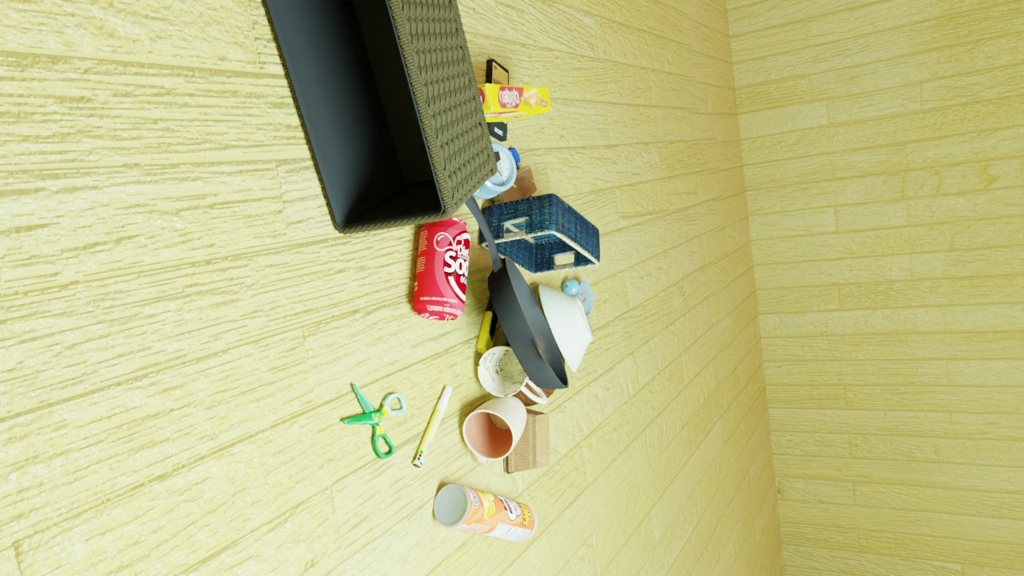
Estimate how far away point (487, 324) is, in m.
1.23
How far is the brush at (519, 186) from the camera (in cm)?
129.5
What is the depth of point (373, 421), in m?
0.97
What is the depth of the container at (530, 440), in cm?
126.4
